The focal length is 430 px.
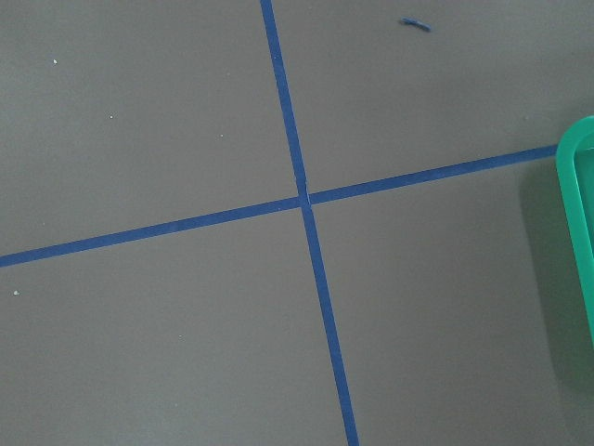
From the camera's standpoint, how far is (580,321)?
0.376m

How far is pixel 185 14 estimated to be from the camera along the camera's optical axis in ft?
1.294

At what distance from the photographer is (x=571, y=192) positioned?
34.6 centimetres

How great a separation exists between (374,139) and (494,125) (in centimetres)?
10.6

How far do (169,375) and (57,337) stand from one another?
112 mm

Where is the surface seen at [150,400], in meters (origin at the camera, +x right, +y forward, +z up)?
(-0.135, 0.397, -0.162)

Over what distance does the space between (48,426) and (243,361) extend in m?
0.195

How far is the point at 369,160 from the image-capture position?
38.7 cm

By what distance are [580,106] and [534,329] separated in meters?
0.201

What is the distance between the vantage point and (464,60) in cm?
38.3

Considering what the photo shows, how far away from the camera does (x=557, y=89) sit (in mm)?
379

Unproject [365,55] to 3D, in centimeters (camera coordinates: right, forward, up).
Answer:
(6.1, 38.7, 15.2)

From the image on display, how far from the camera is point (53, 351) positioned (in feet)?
1.318

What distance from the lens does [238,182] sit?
0.393 metres

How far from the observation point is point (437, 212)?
384mm

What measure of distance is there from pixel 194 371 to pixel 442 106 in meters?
0.328

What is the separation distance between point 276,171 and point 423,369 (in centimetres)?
22.2

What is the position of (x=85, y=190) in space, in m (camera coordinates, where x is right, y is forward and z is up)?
(-0.196, 0.400, 0.032)
